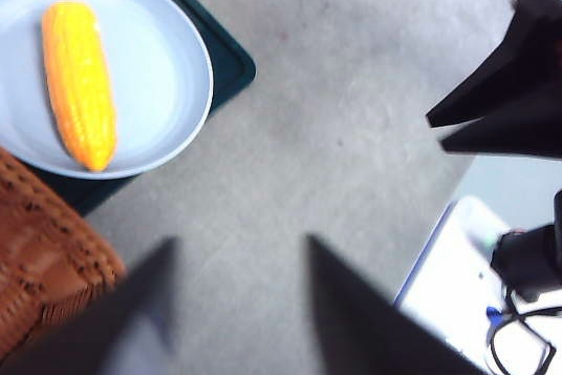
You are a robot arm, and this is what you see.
> Is the measured width of the corn below 3 inches? Reply YES or NO.
YES
> Would moving the plate located at (163, 38) left or right bring it to the horizontal centre of the image?
right
> Express, in the camera's frame, the shift needed to bring the plate located at (163, 38) to the location of the corn located at (80, 85): left/right, up/down, forward/back.
left 2 inches; down 2 inches; back 4 inches
